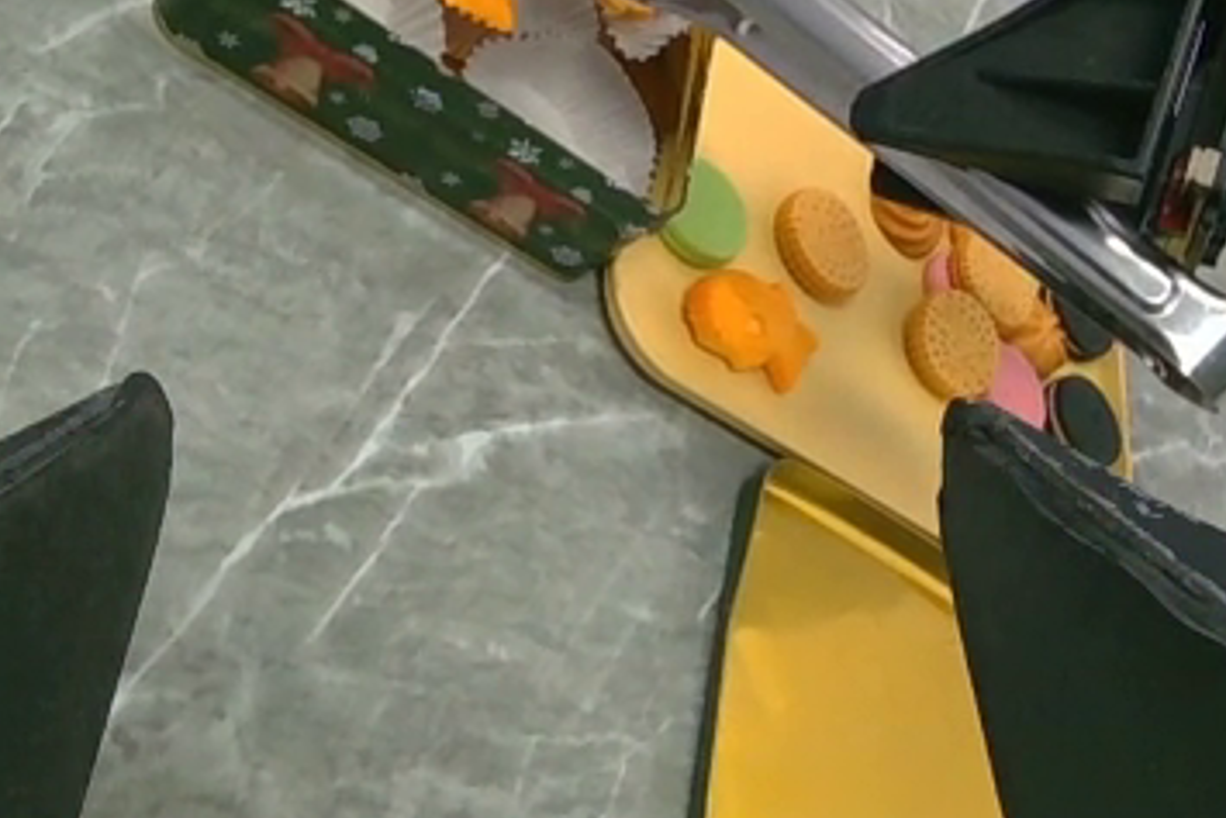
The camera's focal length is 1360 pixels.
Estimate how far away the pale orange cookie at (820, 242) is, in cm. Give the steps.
Real size: about 4.7 cm
Edges: (804, 192), (840, 300)
Apparent size = sqrt((840 - 804)^2 + (300 - 192)^2) = 114 px
Depth = focal length * real size / apparent size = 1360 * 4.7 / 114 = 56.1 cm
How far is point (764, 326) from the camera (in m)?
0.504
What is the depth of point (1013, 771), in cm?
12.3
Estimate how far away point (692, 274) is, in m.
0.511
